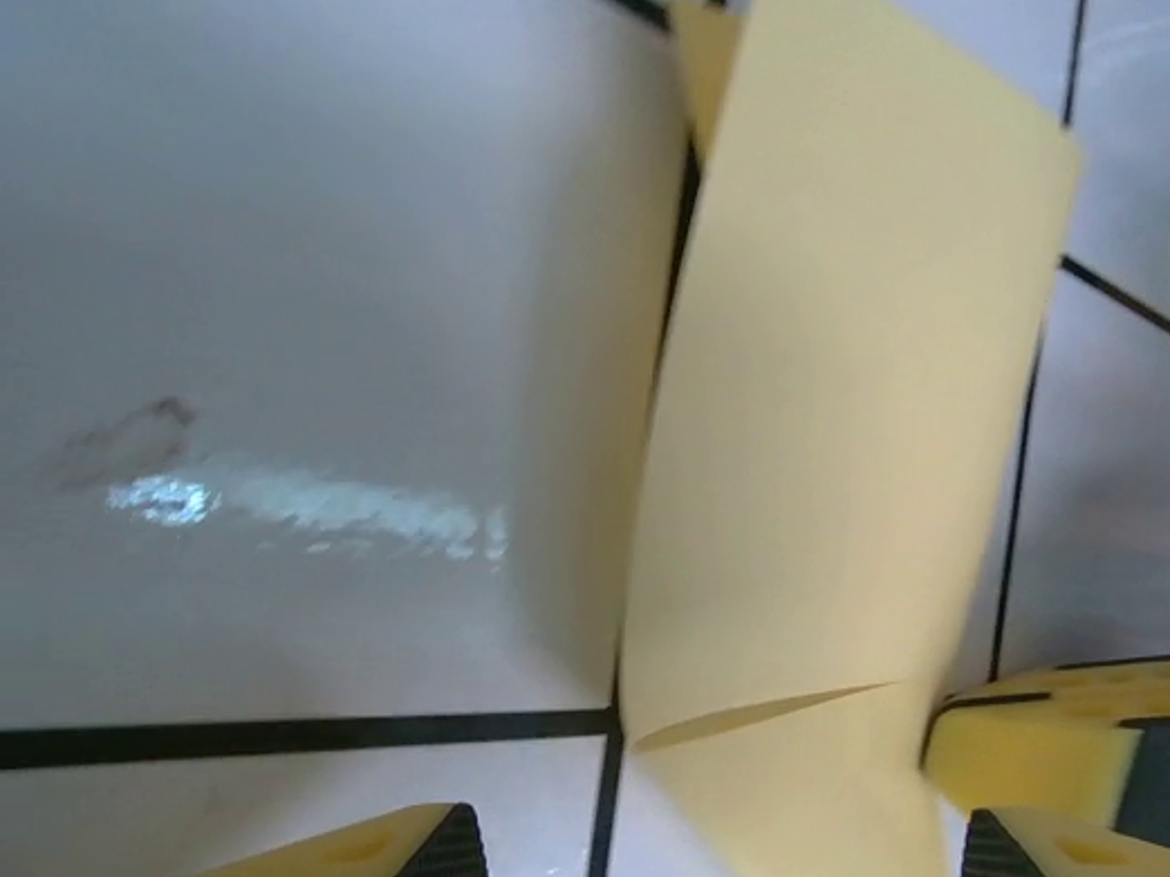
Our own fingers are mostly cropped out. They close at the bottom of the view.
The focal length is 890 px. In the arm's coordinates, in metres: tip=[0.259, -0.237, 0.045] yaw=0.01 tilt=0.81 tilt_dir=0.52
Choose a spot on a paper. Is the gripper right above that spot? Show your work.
Paper: at (850, 384)
Spot straight below the gripper: (537, 754)
Offset right in the picture ≈ 0.056 m
Offset up in the picture ≈ 0.051 m
Picture right, in the arm's axes = (cos(yaw), sin(yaw)) = (cos(0.01), sin(0.01)) = (1.000, 0.010)
Picture up, in the arm's axes = (-sin(yaw), cos(yaw)) = (-0.010, 1.000)
Move = offset right × picture right + offset up × picture up = 0.056 × (1.000, 0.010) + 0.051 × (-0.010, 1.000) = (0.055, 0.052) m
Target = tip + move = (0.259, -0.237) + (0.055, 0.052) = (0.314, -0.185) m
Distance to move = √(0.055² + 0.052²) = 0.076 m
Lined up (within 0.02 m)? 0.076 ≥ 0.02, so no
